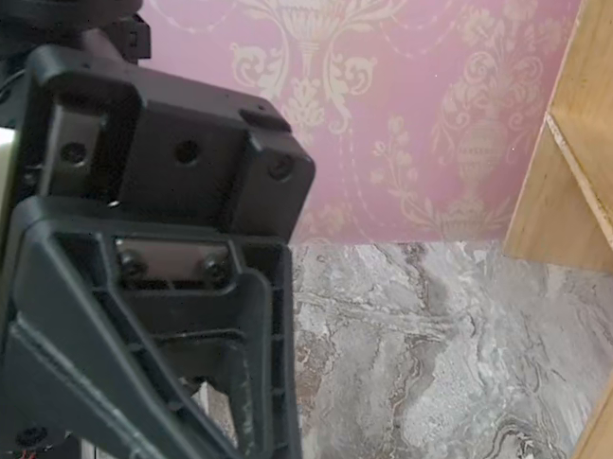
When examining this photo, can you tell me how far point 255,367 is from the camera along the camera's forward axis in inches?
6.57

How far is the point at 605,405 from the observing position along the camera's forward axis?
1.714 ft

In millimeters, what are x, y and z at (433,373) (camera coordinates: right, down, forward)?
(145, 151, 690)

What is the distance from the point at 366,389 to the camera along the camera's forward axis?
2.177ft

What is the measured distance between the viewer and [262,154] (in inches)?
6.98

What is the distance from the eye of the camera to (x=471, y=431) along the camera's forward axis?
0.628 metres

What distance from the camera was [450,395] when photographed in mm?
666

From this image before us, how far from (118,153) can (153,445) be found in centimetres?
6.9

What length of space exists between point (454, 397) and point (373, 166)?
1.181 ft

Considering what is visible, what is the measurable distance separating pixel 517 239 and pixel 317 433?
0.444 m

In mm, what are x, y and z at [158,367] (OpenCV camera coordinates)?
(-31, 29, 149)

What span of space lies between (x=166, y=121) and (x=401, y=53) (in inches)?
28.01

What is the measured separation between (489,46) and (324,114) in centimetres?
23.9

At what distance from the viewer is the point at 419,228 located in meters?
0.986

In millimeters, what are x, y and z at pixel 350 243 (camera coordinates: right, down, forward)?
(68, 20, 885)

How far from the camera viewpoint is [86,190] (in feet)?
0.583

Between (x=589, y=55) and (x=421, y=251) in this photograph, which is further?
(x=421, y=251)

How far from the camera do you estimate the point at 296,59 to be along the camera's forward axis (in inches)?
32.19

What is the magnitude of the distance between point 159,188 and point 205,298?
29 mm
